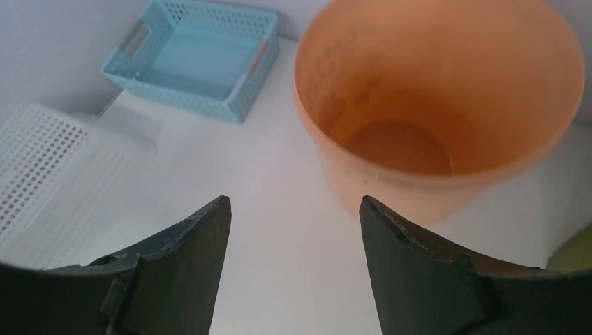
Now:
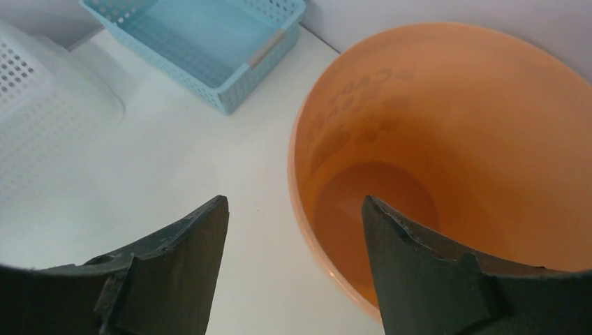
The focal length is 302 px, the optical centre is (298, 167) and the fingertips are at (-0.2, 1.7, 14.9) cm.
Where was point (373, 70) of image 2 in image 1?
[341, 31]
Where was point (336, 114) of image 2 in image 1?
[325, 77]
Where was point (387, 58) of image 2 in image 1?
[348, 17]
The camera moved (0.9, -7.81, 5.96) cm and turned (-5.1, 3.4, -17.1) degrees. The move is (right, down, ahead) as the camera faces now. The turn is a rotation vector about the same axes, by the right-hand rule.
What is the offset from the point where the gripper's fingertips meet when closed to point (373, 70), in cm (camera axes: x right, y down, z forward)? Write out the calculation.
Match in image 1: (341, 31)
Lens distortion: small
With the camera's turn undone = (341, 31) rotated by (5.1, -3.4, 17.1) degrees = (368, 16)
Parallax in y = 16 - 70 = -54 px
Pixels from centre = 16 - 167 = -151 px
Depth = (focal length * move down - pixels from centre * move ahead) / parallax = (302 * (-7.81) - (-151) * 5.96) / (-54) = (-2358.62 - (-899.96)) / (-54) = -1458.66 / (-54) = 27.0 cm
Right of the camera = (x - centre x) * depth / focal length = (373 - 298) * 27.0 / 302 = 6.7 cm
Down from the camera = (y - centre y) * depth / focal length = (70 - 167) * 27.0 / 302 = -8.7 cm
From the fingertips = (right, down, depth) - fingertips = (6.7, -8.7, 27.0) - (-0.2, 1.7, 14.9) = (6.9, -10.4, 12.1) cm
Between the fingers? no
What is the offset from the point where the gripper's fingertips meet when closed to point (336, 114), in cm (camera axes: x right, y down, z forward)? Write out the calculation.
Match in image 1: (325, 77)
Lens distortion: small
With the camera's turn undone = (325, 77) rotated by (5.1, -3.4, 17.1) degrees = (338, 58)
Parallax in y = 58 - 114 = -56 px
Pixels from centre = 58 - 167 = -109 px
Depth = (focal length * move down - pixels from centre * move ahead) / parallax = (302 * (-7.81) - (-109) * 5.96) / (-56) = (-2358.62 - (-649.64)) / (-56) = -1708.98 / (-56) = 30.5 cm
Right of the camera = (x - centre x) * depth / focal length = (336 - 298) * 30.5 / 302 = 3.8 cm
Down from the camera = (y - centre y) * depth / focal length = (114 - 167) * 30.5 / 302 = -5.4 cm
From the fingertips = (right, down, depth) - fingertips = (3.8, -5.4, 30.5) - (-0.2, 1.7, 14.9) = (4.0, -7.1, 15.6) cm
Between the fingers? no
